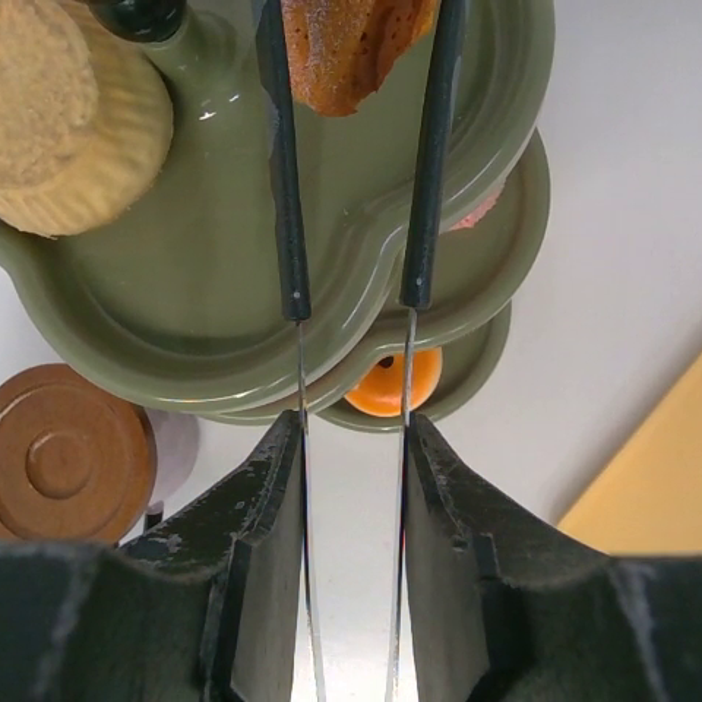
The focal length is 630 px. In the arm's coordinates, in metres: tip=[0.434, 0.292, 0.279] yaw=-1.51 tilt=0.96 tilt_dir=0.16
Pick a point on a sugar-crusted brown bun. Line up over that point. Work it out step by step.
Sugar-crusted brown bun: at (41, 95)
Spot straight below the gripper: (415, 402)
Gap right in the image ≈ -0.079 m
Gap up in the image ≈ 0.081 m
Image right, in the arm's axes = (cos(yaw), sin(yaw)) = (cos(-1.51), sin(-1.51)) = (0.061, -0.998)
Image up, in the arm's axes = (-sin(yaw), cos(yaw)) = (0.998, 0.061)
Move = gap right · image right + gap up · image up = -0.079 · (0.061, -0.998) + 0.081 · (0.998, 0.061) = (0.076, 0.084) m
New position = tip + move = (0.434, 0.292) + (0.076, 0.084) = (0.510, 0.376) m
Length of the move = √(0.076² + 0.084²) = 0.113 m
Lined up already (within 0.02 m)? 0.113 ≥ 0.02, so no
